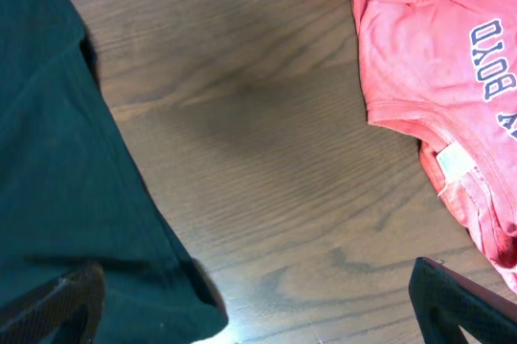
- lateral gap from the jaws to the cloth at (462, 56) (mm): right by 224
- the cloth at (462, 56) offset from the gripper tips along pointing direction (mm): 285
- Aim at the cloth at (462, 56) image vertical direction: up
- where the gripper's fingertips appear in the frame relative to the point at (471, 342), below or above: above
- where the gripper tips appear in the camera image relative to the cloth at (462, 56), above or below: below
